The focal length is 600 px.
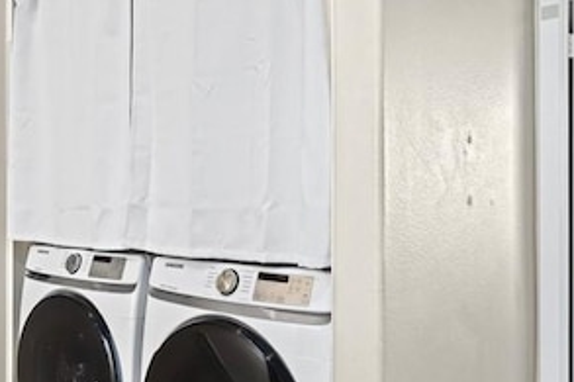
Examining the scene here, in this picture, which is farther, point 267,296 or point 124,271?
point 124,271

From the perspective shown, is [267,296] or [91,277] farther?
[91,277]

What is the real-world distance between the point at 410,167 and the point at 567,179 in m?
1.10

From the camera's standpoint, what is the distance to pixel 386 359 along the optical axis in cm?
133

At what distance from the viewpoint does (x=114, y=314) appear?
188 centimetres

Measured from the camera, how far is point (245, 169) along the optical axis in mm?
1583

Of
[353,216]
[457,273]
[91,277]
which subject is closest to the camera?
[353,216]

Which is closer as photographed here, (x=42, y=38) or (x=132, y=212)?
(x=132, y=212)

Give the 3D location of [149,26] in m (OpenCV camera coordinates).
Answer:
(-0.42, -0.50, 1.85)

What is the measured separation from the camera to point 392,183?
1369 millimetres

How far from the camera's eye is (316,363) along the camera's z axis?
141 cm

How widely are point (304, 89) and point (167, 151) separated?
0.51 metres

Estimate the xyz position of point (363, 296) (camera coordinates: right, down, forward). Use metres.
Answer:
(0.17, 0.24, 1.34)

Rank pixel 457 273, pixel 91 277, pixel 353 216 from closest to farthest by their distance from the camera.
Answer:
pixel 353 216
pixel 457 273
pixel 91 277

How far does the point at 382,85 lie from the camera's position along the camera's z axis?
1344 millimetres

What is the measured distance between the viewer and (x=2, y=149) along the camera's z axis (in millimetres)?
2379

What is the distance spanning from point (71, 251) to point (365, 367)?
1.23 metres

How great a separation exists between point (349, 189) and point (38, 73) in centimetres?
147

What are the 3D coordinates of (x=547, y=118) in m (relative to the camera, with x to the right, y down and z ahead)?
(0.96, -0.26, 2.26)

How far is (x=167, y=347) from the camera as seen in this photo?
169 cm

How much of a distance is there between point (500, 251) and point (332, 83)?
0.92m

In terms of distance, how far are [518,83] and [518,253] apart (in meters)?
0.60

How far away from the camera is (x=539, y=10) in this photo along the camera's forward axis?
2.29 metres
